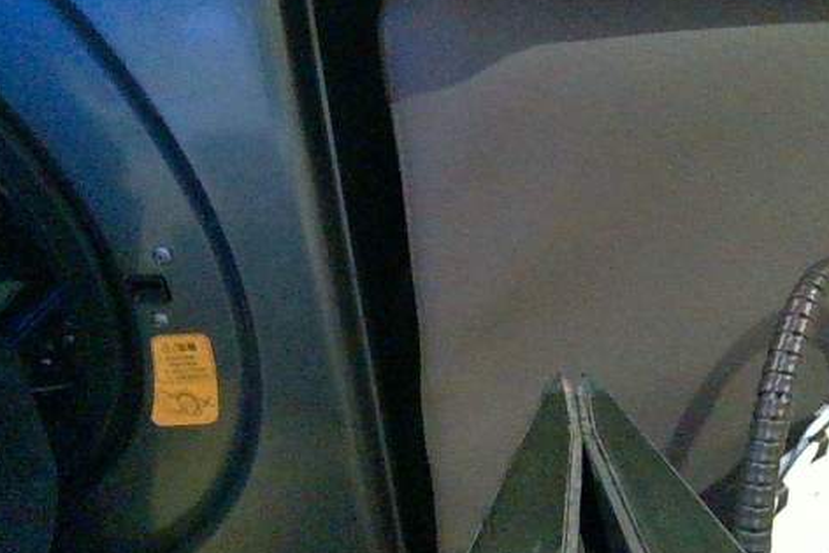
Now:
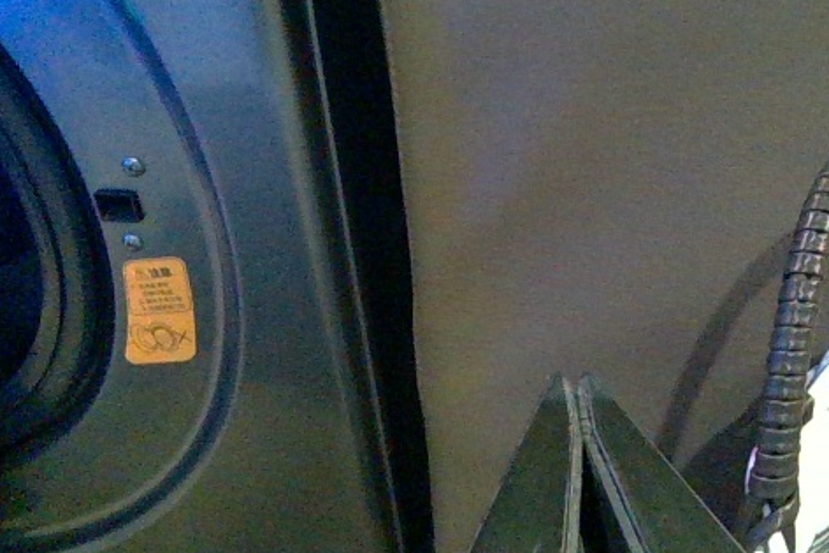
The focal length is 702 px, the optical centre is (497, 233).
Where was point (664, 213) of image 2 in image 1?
[655, 296]
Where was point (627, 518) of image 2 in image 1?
on the gripper
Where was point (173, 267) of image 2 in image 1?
[198, 342]
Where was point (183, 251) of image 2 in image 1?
[207, 328]
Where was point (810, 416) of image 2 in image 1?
[784, 503]
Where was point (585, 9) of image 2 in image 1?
[581, 121]
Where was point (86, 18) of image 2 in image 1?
[122, 130]
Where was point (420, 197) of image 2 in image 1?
[428, 279]
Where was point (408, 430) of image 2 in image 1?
[415, 480]
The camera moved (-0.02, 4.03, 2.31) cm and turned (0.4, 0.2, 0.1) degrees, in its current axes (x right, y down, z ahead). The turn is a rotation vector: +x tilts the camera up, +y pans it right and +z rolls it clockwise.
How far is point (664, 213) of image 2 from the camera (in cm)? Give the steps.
Same point in image 1: (655, 296)
Lens distortion: small
Corrected for the turn = (655, 296) rotated by (-0.4, -0.2, -0.1) degrees = (653, 301)
Parallax in y = 301 − 213 = 88 px
Pixels from centre = 301 − 233 = 68 px
Depth = (focal length × move down − pixels from centre × move ahead) / parallax = (702 × 4.03 − 68 × 2.31) / 88 = (2829.06 − 157.08) / 88 = 2671.98 / 88 = 30.4 cm
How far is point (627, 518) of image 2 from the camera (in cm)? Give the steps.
Same point in image 1: it moves with the camera, so can't triangulate
Depth ≈ 7.0 cm
